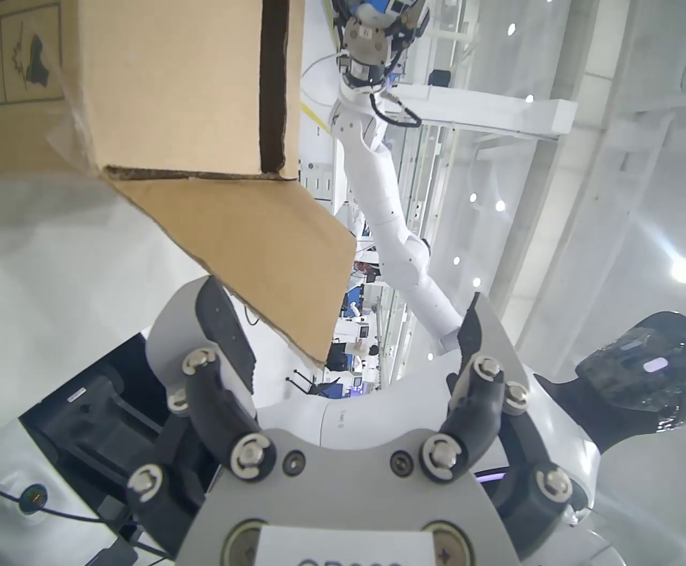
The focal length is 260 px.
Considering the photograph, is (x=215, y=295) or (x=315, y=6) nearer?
(x=215, y=295)

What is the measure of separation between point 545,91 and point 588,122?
95.9 cm

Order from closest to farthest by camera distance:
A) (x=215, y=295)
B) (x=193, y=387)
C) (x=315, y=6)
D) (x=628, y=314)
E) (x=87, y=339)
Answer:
(x=193, y=387) → (x=215, y=295) → (x=87, y=339) → (x=315, y=6) → (x=628, y=314)

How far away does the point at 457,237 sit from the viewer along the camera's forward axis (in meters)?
6.671

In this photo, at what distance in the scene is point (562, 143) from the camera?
4.250 meters

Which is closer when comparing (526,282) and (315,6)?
(315,6)

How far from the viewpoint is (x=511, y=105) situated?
14.255 feet

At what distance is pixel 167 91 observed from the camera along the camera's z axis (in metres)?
0.113

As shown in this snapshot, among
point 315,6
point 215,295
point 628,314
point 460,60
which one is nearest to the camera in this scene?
point 215,295

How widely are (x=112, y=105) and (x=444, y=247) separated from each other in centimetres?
726.2

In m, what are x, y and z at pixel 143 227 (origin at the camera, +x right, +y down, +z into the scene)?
(-0.239, -0.065, 0.288)

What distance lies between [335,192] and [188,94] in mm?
1673

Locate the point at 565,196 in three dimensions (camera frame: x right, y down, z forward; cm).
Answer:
(396.2, -159.3, 449.6)

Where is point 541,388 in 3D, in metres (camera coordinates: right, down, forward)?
(0.317, 0.175, 0.408)

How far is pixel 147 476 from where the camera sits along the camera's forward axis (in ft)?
0.210

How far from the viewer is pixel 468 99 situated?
4.395 m

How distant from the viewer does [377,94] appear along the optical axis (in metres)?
0.391

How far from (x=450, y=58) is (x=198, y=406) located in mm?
7297

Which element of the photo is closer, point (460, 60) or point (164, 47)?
point (164, 47)

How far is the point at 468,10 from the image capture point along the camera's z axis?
15.200 feet

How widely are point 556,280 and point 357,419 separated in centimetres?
612.6

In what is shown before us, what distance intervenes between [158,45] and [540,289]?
6.636 m

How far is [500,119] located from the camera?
14.639 feet
